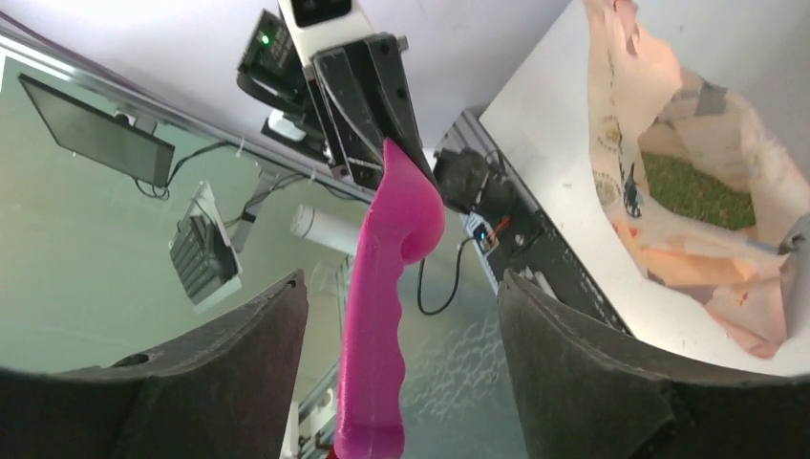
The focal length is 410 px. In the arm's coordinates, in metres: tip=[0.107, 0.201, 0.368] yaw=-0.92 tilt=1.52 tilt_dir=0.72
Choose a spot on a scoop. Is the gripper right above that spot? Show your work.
Scoop: pixel (403, 224)
Spot straight below the gripper: (793, 398)
Gap right in the image ≈ -0.036 m
Gap up in the image ≈ 0.054 m
Image right, in the arm's axes = (cos(yaw), sin(yaw)) = (cos(-0.92), sin(-0.92)) = (0.606, -0.796)
Image up, in the arm's axes = (-sin(yaw), cos(yaw)) = (0.796, 0.606)
Move = gap right × image right + gap up × image up = -0.036 × (0.606, -0.796) + 0.054 × (0.796, 0.606) = (0.021, 0.061) m
New position = tip + move = (0.107, 0.201) + (0.021, 0.061) = (0.128, 0.262) m
Distance to move = √(0.021² + 0.061²) = 0.065 m
Lined up (within 0.02 m)? 0.065 ≥ 0.02, so no
